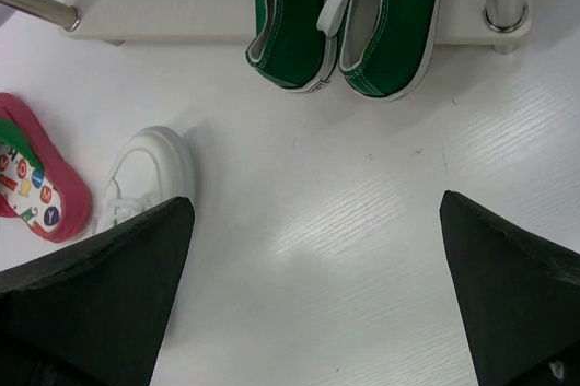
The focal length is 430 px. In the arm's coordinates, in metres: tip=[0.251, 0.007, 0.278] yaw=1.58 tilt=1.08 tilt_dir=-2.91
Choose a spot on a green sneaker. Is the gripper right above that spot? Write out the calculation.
Green sneaker: pixel (383, 3)
Spot straight below the gripper: (438, 213)
Gap right in the picture ≈ -0.010 m
Gap up in the picture ≈ 0.141 m
Picture right, in the arm's axes = (cos(yaw), sin(yaw)) = (cos(1.58), sin(1.58)) = (-0.009, 1.000)
Picture up, in the arm's axes = (-sin(yaw), cos(yaw)) = (-1.000, -0.009)
Move = gap right × picture right + gap up × picture up = -0.010 × (-0.009, 1.000) + 0.141 × (-1.000, -0.009) = (-0.141, -0.011) m
New position = tip + move = (0.251, 0.007) + (-0.141, -0.011) = (0.110, -0.004) m
Distance to move = √((-0.141)² + (-0.011)²) = 0.141 m
Lined up (within 0.02 m)? 0.141 ≥ 0.02, so no
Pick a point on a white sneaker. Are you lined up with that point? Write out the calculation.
White sneaker: pixel (154, 172)
Spot straight below the gripper: (438, 213)
Gap right in the picture ≈ -0.305 m
Gap up in the picture ≈ 0.050 m
Picture right, in the arm's axes = (cos(yaw), sin(yaw)) = (cos(1.58), sin(1.58)) = (-0.009, 1.000)
Picture up, in the arm's axes = (-sin(yaw), cos(yaw)) = (-1.000, -0.009)
Move = gap right × picture right + gap up × picture up = -0.305 × (-0.009, 1.000) + 0.050 × (-1.000, -0.009) = (-0.047, -0.305) m
New position = tip + move = (0.251, 0.007) + (-0.047, -0.305) = (0.204, -0.298) m
Distance to move = √((-0.047)² + (-0.305)²) = 0.309 m
Lined up (within 0.02 m)? 0.309 ≥ 0.02, so no
